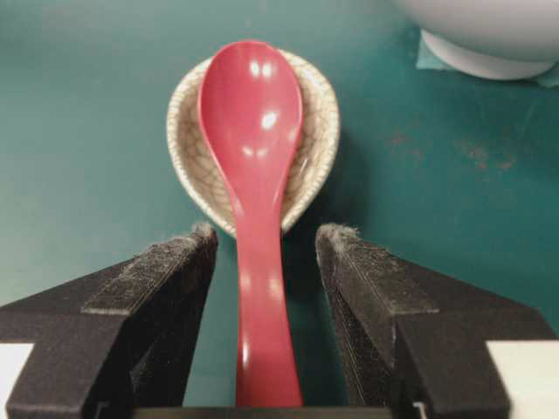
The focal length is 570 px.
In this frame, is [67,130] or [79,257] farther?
[67,130]

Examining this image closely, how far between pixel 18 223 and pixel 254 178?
86 millimetres

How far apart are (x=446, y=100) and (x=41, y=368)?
198 millimetres

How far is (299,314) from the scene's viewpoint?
0.178 m

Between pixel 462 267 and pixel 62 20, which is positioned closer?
pixel 462 267

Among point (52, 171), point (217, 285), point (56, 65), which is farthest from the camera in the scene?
point (56, 65)

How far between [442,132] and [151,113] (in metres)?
0.117

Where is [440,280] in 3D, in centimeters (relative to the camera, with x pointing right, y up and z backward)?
(3.1, -1.2, -10.6)

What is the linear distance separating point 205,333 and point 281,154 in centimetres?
6.4

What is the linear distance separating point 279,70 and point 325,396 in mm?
111

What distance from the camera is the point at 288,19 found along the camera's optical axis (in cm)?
26.8

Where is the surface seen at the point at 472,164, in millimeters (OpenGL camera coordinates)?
(74, 20, -213)

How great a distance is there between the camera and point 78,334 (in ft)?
0.283

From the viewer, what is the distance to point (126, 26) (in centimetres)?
26.7

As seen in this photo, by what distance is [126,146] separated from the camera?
22.2 centimetres

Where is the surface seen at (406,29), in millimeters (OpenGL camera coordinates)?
(60, 87, -262)

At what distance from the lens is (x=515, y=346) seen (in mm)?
82

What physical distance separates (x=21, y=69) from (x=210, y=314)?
0.494 ft

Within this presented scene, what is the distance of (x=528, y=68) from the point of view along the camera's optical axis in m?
0.226

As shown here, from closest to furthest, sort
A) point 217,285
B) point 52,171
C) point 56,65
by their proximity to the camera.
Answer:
point 217,285, point 52,171, point 56,65

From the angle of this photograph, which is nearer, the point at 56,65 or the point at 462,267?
the point at 462,267

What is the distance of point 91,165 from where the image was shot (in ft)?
0.711

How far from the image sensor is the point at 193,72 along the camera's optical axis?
207mm
